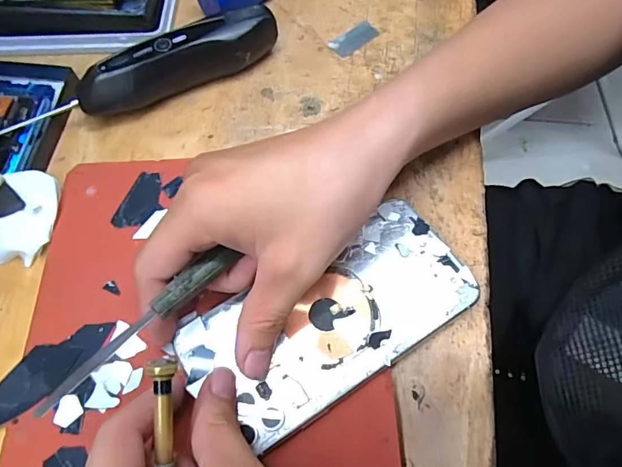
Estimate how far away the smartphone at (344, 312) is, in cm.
24.1
